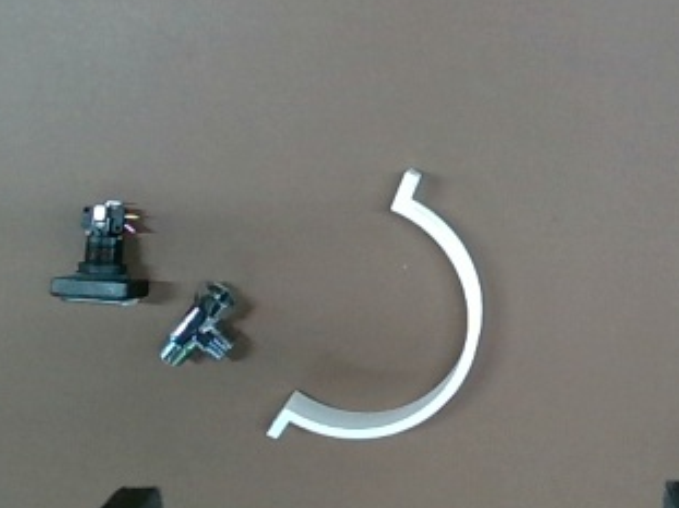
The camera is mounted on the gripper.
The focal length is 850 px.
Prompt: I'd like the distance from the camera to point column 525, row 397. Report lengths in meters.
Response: 0.542

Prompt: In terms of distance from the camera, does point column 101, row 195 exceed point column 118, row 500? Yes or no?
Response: yes

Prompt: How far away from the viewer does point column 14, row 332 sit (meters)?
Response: 0.608

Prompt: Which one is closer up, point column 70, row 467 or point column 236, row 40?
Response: point column 236, row 40

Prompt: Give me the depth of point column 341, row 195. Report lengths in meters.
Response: 0.541

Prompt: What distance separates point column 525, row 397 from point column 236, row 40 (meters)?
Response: 0.291

